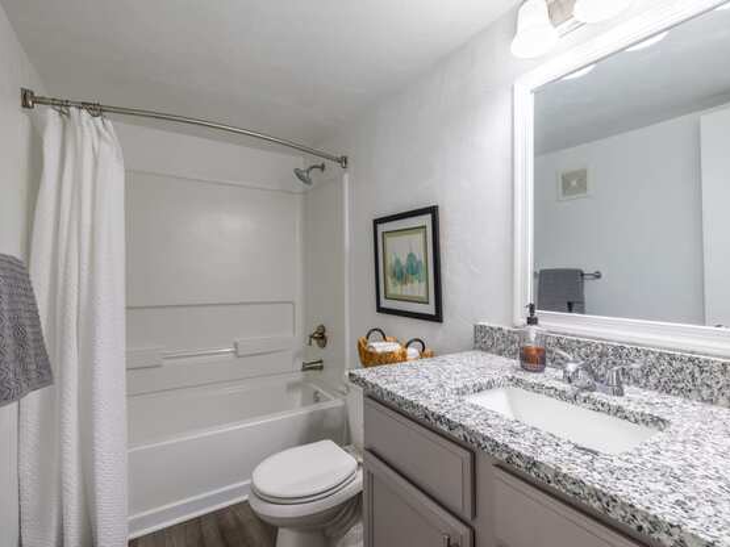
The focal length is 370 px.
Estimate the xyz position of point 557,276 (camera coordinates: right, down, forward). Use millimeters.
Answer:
(662, 12, 1233)

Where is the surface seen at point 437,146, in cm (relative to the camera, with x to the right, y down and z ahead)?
(33, -58, 167)

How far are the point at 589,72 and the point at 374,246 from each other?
1260mm

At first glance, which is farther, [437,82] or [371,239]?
[371,239]

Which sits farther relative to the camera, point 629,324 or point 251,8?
point 251,8

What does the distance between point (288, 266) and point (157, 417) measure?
1353 millimetres

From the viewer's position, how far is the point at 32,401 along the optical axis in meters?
1.52

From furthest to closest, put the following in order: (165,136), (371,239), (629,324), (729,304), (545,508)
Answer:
(165,136) → (371,239) → (629,324) → (729,304) → (545,508)

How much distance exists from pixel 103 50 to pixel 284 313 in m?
1.91

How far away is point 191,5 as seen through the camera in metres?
1.37

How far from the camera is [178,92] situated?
6.63ft

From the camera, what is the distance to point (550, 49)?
119cm

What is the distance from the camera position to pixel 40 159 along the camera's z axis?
1832mm

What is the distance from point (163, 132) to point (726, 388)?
3.04 meters

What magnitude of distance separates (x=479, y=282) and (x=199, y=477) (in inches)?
67.6

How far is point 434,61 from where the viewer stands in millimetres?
1671

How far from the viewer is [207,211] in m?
2.71

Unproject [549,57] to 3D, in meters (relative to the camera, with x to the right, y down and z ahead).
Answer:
(0.63, -0.74, 1.23)

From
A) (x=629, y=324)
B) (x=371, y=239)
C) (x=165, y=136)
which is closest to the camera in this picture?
(x=629, y=324)

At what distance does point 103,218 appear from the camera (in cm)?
167

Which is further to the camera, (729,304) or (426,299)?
(426,299)

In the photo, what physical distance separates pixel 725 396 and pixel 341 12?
165cm

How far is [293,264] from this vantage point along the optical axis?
3.04 metres
